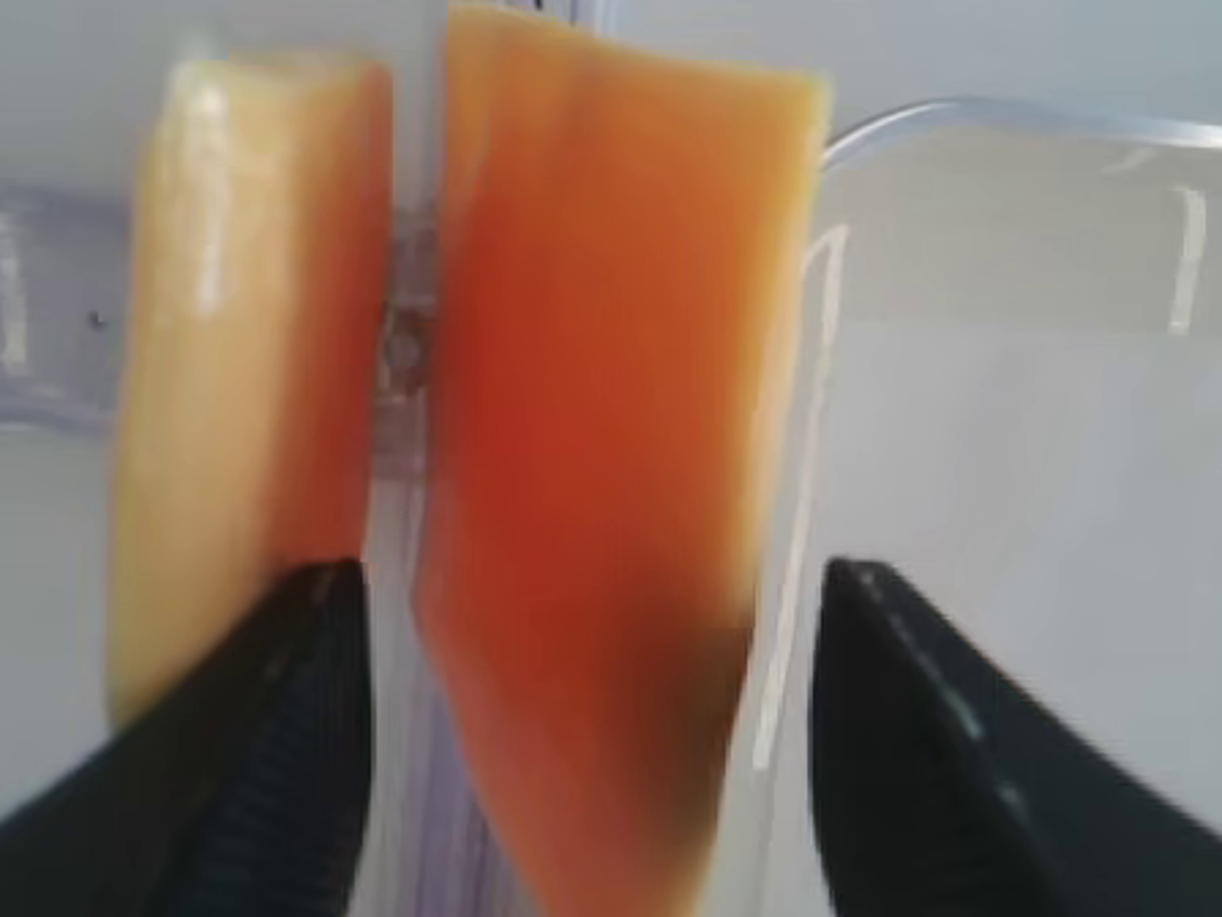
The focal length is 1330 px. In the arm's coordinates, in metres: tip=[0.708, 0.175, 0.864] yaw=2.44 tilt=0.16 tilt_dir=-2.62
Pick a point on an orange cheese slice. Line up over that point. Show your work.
Orange cheese slice: at (606, 506)
Spot straight below the gripper: (592, 617)
Error right in the picture ≈ 0.002 m
Error up in the picture ≈ 0.011 m
Picture right, in the arm's axes = (cos(yaw), sin(yaw)) = (cos(2.44), sin(2.44)) = (-0.764, 0.645)
Picture up, in the arm's axes = (-sin(yaw), cos(yaw)) = (-0.645, -0.764)
Move = error right * picture right + error up * picture up = 0.002 * (-0.764, 0.645) + 0.011 * (-0.645, -0.764) = (-0.009, -0.007) m
New position = tip + move = (0.708, 0.175) + (-0.009, -0.007) = (0.699, 0.168) m
Distance to move = sqrt((-0.009)^2 + (-0.007)^2) = 0.011 m
Lined up before the move (within 0.02 m)? 0.011 < 0.02, so yes
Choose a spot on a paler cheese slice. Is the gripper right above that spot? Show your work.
Paler cheese slice: at (235, 397)
Spot straight below the gripper: (592, 617)
Error right in the picture ≈ -0.027 m
Error up in the picture ≈ 0.027 m
Picture right, in the arm's axes = (cos(yaw), sin(yaw)) = (cos(2.44), sin(2.44)) = (-0.764, 0.645)
Picture up, in the arm's axes = (-sin(yaw), cos(yaw)) = (-0.645, -0.764)
Move = error right * picture right + error up * picture up = -0.027 * (-0.764, 0.645) + 0.027 * (-0.645, -0.764) = (0.003, -0.038) m
New position = tip + move = (0.708, 0.175) + (0.003, -0.038) = (0.711, 0.137) m
Distance to move = sqrt(0.003^2 + (-0.038)^2) = 0.038 m
Lined up (within 0.02 m)? 0.038 >= 0.02, so no
